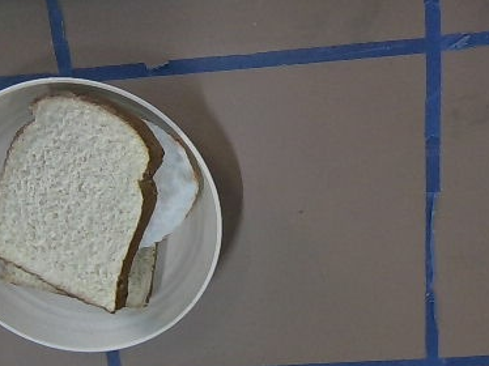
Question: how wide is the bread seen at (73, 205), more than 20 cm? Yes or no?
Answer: no

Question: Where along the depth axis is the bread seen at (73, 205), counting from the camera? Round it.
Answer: 39 cm

